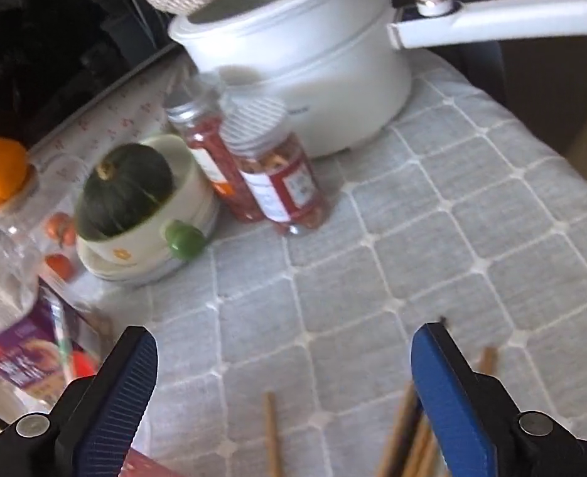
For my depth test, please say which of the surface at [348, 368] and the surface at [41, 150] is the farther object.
The surface at [41, 150].

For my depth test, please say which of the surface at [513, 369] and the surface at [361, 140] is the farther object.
The surface at [361, 140].

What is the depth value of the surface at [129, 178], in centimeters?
42 centimetres.

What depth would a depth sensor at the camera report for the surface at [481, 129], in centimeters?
42 centimetres.

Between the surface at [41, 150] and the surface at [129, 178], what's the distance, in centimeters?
25 centimetres.

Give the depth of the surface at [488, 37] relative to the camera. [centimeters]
39 centimetres.

